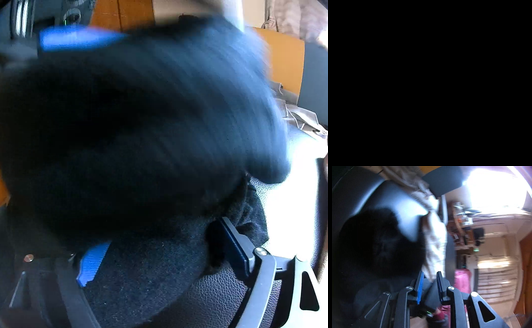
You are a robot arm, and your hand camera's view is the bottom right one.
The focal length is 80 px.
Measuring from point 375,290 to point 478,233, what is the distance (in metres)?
2.840

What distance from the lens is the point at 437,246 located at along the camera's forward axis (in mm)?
420

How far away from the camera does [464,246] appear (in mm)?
1916

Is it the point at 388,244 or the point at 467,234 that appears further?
the point at 467,234

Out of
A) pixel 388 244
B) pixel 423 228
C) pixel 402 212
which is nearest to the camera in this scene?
pixel 388 244

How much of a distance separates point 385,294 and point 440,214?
3.111 ft

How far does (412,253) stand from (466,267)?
2.897 m

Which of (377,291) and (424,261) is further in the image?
(424,261)

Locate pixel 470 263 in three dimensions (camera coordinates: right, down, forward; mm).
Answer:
(1585, 461, 2701)

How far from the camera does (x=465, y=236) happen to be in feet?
5.588

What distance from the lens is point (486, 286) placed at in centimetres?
224.6

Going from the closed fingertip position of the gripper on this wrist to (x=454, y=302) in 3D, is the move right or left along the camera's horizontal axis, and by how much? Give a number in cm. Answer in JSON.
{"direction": "right", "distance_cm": 2.3}

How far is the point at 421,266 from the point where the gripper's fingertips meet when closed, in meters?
0.224

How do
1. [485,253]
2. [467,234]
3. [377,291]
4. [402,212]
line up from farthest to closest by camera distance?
1. [485,253]
2. [467,234]
3. [402,212]
4. [377,291]

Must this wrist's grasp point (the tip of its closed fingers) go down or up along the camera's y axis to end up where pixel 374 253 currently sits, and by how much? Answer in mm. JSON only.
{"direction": "up", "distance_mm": 30}

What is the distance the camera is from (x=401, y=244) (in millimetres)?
283

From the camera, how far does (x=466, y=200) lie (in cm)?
109.7

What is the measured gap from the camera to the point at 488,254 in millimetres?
2405

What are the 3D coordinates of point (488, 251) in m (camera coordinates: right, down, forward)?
(2.296, -0.046, 2.401)

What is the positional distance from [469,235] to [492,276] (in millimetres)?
2009

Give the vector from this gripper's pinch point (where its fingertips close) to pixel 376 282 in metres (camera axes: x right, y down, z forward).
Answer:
(-0.160, 0.055, 0.046)

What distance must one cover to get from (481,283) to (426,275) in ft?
10.303

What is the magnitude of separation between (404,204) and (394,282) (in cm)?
36.2

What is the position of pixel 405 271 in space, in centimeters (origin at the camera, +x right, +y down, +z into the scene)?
(-9.5, 7.5, 27.4)

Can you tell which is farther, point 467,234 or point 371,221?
point 467,234

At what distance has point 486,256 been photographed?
2.441m

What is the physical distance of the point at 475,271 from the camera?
247.7 cm
